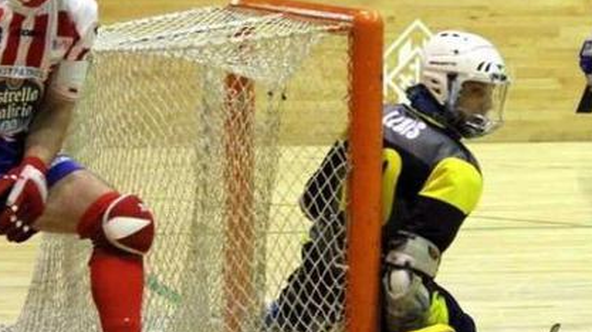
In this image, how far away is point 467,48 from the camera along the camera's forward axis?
5.83 m

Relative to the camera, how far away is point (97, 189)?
545 cm

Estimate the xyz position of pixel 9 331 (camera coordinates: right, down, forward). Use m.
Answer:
(-1.03, 0.60, 6.71)

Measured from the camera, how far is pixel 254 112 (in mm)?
5996

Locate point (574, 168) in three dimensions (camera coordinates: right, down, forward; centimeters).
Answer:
(205, 1, 1380)

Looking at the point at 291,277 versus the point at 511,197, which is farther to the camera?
the point at 511,197

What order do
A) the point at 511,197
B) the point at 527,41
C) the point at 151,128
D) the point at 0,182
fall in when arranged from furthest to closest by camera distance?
the point at 527,41 → the point at 511,197 → the point at 151,128 → the point at 0,182

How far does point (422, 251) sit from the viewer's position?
5678 millimetres

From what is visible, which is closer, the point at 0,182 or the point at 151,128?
the point at 0,182

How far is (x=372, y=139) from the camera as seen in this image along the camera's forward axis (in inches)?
223

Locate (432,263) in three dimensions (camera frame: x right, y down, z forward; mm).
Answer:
(414, 295, 5700)

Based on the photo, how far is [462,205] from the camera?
5.64m

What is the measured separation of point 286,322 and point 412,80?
931cm

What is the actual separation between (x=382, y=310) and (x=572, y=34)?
10292mm

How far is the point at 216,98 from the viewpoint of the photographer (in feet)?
19.8

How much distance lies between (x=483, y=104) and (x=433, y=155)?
24cm

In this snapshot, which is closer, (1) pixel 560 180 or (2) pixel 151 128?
(2) pixel 151 128

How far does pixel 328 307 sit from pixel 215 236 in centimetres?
45

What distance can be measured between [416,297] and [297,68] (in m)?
0.80

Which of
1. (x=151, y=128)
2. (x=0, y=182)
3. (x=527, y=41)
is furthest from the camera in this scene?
(x=527, y=41)

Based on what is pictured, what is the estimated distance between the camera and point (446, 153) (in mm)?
5756

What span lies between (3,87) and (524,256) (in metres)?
4.48

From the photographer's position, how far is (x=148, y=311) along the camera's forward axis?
6.22 meters
